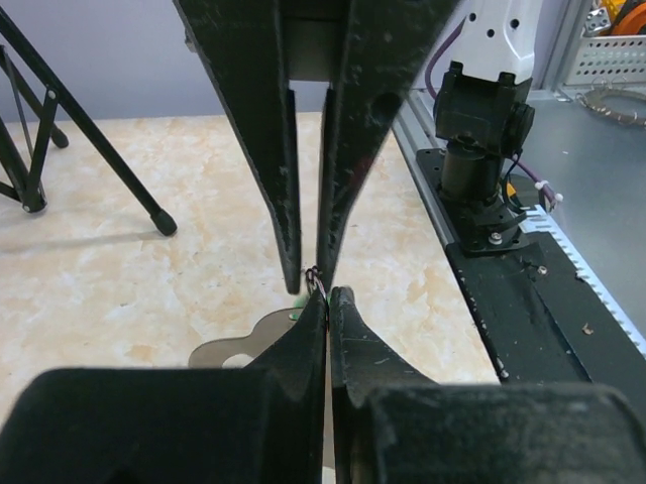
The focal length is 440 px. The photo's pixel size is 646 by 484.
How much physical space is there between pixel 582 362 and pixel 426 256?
162mm

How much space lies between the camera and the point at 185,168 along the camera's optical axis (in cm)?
55.5

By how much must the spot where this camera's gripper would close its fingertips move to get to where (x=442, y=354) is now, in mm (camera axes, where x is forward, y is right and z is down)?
(199, 93, 71)

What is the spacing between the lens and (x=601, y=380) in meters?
0.321

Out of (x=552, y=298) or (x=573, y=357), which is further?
(x=552, y=298)

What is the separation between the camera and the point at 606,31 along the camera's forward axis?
718 mm

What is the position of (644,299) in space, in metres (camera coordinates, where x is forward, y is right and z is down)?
(0.384, 0.290, 0.052)

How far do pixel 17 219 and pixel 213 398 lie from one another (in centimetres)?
55.2

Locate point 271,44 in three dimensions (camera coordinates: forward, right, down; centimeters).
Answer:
(9.1, -1.1, -4.1)

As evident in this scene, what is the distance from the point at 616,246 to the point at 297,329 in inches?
17.89

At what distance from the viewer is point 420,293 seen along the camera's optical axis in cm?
39.6

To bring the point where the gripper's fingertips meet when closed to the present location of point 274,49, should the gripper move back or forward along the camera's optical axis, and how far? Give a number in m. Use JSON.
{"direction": "back", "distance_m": 0.058}

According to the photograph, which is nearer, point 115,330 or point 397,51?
point 397,51

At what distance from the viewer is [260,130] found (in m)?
0.110

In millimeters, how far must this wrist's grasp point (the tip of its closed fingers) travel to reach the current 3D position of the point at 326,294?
8

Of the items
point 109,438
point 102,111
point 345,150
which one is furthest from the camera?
point 102,111

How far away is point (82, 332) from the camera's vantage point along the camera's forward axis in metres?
0.365

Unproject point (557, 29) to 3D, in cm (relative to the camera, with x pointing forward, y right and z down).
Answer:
(70.5, 38.7, -35.0)

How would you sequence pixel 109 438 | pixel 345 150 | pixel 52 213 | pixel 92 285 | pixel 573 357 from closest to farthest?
pixel 109 438, pixel 345 150, pixel 573 357, pixel 92 285, pixel 52 213

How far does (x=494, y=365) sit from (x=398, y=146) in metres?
0.346

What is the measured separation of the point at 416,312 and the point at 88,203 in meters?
0.384

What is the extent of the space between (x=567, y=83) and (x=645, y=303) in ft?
1.671

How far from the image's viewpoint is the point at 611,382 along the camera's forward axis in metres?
0.320

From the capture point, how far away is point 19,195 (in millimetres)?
460

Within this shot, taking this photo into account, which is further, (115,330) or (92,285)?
(92,285)

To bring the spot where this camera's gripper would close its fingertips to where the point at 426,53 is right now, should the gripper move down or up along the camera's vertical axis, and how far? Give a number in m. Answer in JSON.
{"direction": "up", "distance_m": 0.060}

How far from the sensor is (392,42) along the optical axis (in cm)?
9.0
